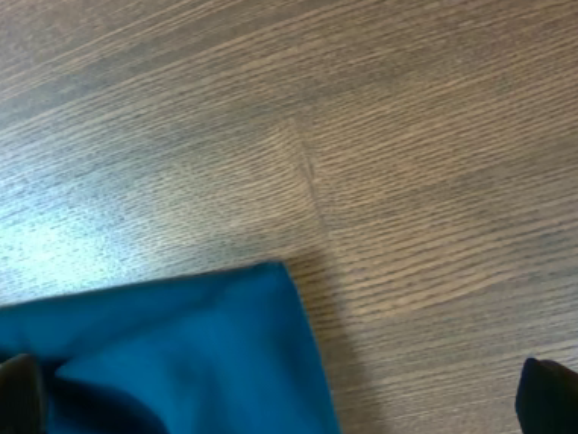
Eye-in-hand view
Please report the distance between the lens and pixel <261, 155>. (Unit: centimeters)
approximately 23 centimeters

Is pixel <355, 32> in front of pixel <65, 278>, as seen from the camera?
yes

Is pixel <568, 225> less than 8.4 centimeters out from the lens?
no

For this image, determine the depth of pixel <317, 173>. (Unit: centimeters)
approximately 23 centimeters

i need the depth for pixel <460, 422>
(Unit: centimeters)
approximately 22 centimeters

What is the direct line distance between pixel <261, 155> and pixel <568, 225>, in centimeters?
approximately 14 centimeters

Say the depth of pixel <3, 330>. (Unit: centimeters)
approximately 26 centimeters

